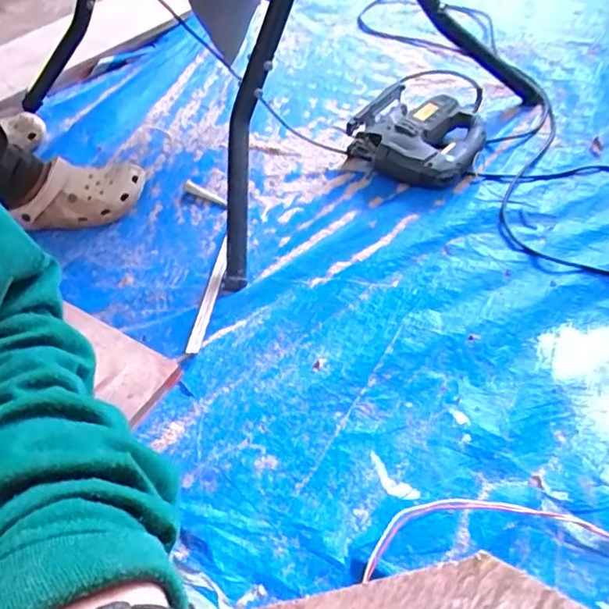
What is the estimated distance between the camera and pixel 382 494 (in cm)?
66.3

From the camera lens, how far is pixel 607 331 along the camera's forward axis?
0.795 meters

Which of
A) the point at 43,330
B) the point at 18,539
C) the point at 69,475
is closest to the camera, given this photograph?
the point at 18,539

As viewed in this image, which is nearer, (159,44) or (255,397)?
(255,397)

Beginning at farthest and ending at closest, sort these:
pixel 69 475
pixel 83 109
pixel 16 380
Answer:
pixel 83 109 → pixel 16 380 → pixel 69 475

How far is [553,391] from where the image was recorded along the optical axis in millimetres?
736

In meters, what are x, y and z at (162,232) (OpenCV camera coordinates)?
(-0.242, -0.123, 0.998)

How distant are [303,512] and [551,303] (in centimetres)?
45.7

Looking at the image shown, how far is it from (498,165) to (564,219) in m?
0.176

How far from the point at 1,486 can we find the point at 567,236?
92.1cm

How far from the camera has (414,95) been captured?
132.8 centimetres

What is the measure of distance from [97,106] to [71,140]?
0.135 metres

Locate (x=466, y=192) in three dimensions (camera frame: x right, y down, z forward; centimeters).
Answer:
(28.2, -19.5, 102.1)

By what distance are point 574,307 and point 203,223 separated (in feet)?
1.944

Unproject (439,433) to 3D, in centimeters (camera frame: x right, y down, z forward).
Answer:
(16.3, 15.5, 70.5)

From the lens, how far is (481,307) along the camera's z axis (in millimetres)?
844

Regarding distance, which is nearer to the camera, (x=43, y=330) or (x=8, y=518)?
(x=8, y=518)

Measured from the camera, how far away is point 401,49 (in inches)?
58.47

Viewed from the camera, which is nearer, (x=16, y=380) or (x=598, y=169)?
(x=16, y=380)

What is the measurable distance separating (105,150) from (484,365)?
2.816 feet

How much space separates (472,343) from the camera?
0.788 m

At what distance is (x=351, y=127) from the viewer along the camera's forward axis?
3.562 ft

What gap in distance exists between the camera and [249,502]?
0.671 m
